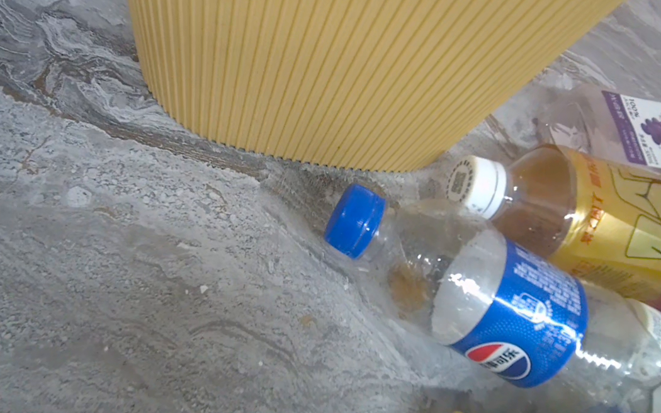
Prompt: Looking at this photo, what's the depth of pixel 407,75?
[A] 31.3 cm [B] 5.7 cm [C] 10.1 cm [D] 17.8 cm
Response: D

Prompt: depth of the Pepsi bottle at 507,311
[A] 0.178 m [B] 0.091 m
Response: A

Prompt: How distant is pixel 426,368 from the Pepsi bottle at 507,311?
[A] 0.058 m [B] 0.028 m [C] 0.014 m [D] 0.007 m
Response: A

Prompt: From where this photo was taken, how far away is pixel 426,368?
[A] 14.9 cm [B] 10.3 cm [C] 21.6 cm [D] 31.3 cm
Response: C

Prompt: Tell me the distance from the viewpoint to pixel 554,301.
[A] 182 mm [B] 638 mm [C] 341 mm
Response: A

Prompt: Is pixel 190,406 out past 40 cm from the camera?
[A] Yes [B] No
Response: B

